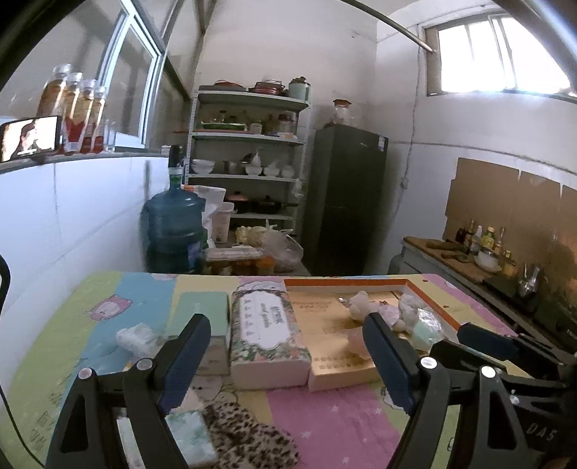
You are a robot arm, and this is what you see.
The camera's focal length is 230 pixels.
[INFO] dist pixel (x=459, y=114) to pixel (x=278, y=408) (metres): 2.1
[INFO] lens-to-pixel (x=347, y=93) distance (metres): 2.2
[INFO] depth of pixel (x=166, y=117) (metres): 1.4
